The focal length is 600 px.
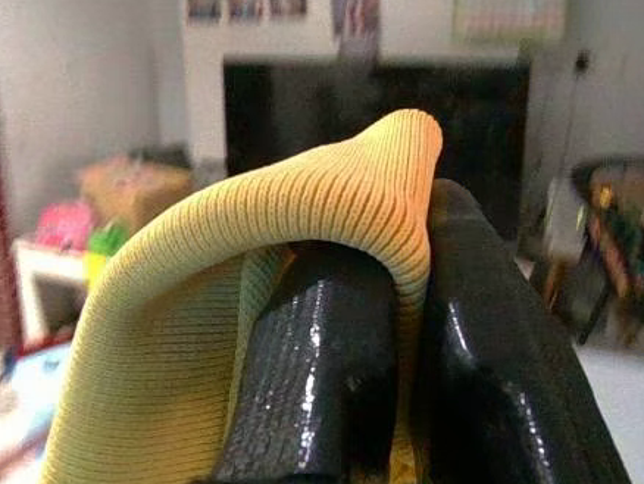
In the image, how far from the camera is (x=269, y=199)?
0.064m

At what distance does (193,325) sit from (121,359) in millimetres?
10

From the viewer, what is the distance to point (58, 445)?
85mm

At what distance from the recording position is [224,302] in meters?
0.079

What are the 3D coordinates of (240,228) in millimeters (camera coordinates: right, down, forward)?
(-9, -2, 66)

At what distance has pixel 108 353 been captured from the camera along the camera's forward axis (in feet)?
0.260

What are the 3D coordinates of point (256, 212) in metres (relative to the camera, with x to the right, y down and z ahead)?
(-0.007, -0.003, 0.065)

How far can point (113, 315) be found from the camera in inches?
3.03

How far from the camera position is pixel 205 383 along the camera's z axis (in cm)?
8.5

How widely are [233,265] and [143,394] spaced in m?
0.023

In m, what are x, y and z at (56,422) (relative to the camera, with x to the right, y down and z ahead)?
(-0.037, 0.025, 0.086)

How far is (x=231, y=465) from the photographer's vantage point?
0.217ft

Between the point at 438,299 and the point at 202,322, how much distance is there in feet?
0.109

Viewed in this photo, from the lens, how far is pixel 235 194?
0.219 ft

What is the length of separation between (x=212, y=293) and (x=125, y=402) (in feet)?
0.064

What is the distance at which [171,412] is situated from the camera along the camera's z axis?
8.5 centimetres
